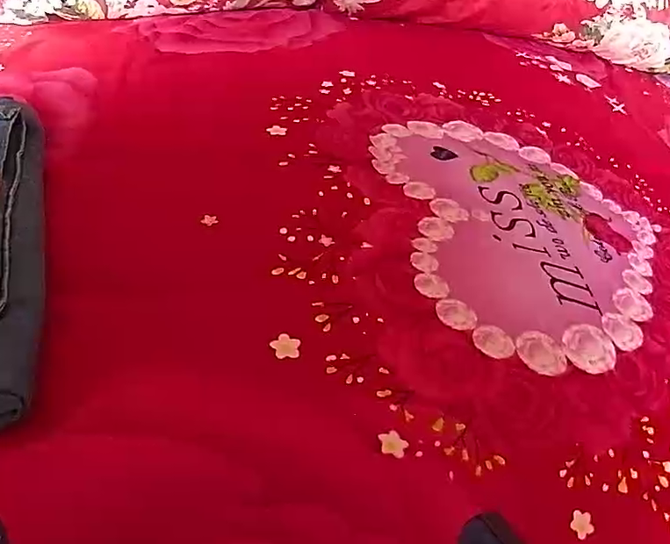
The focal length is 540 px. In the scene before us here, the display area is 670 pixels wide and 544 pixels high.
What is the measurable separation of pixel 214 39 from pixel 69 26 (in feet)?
0.553

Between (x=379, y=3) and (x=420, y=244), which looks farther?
(x=379, y=3)

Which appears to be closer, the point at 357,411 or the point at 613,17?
the point at 357,411

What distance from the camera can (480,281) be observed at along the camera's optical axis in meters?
0.284

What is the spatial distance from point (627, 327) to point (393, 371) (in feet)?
0.501

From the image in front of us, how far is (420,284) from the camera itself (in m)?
0.273

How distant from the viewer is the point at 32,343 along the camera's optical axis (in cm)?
19.1

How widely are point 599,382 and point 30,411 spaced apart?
0.263 meters

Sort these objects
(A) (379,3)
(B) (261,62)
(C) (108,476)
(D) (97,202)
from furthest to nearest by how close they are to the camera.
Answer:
(A) (379,3), (B) (261,62), (D) (97,202), (C) (108,476)

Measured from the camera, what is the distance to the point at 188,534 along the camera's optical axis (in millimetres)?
164

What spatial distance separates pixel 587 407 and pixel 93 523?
221 mm

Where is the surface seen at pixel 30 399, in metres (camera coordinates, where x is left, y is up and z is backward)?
(0.114, -0.046, -0.175)

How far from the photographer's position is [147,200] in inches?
11.46

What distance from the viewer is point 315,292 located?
259 millimetres

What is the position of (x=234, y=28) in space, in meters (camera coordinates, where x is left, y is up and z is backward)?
(0.090, 0.251, -0.507)

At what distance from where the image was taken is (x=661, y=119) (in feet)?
1.848

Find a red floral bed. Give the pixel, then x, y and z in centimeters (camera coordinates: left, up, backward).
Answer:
[218, 542], at (3.8, -9.1, -16.4)

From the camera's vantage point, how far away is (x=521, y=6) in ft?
1.875
